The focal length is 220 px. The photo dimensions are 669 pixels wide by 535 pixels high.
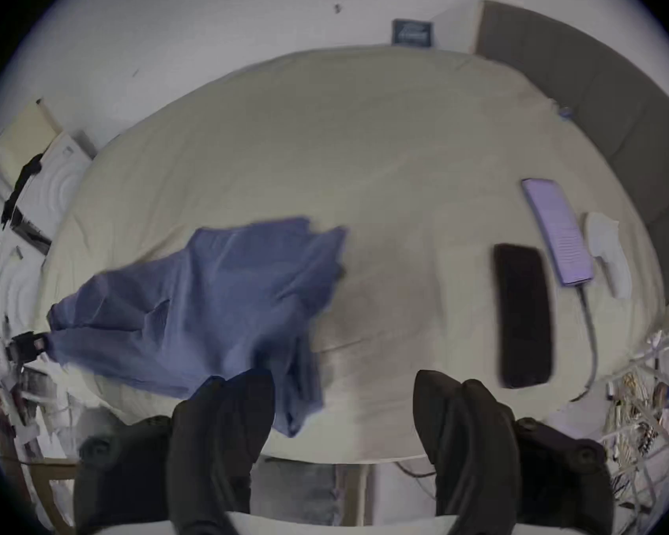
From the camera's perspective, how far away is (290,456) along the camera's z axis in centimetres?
14.8

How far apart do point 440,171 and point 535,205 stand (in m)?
0.139

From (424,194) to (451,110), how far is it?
218 mm

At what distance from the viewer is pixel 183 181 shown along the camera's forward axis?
0.986ft

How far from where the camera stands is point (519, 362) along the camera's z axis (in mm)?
149

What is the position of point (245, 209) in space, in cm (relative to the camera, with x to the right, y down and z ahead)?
(-10.8, -6.9, 25.2)

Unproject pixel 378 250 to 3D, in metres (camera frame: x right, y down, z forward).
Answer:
(0.042, -0.017, 0.211)

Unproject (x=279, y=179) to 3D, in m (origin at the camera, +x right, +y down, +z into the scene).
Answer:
(-0.070, -0.110, 0.263)

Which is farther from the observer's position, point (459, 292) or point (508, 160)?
point (508, 160)

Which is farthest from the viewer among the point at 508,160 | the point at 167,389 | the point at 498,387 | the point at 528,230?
the point at 508,160

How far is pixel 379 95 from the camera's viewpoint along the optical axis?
1.056 feet

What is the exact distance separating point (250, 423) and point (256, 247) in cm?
16.6

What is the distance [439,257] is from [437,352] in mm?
90

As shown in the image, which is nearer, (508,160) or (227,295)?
(227,295)

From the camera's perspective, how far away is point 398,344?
6.93 inches

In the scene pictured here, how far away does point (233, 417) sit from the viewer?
67 millimetres

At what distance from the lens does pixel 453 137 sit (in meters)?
0.260

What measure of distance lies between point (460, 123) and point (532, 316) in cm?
30.0

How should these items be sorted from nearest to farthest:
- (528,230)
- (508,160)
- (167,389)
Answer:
(167,389), (528,230), (508,160)

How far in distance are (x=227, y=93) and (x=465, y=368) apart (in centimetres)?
76.3

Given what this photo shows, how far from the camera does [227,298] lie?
19.4 centimetres

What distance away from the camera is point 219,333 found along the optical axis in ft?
0.593
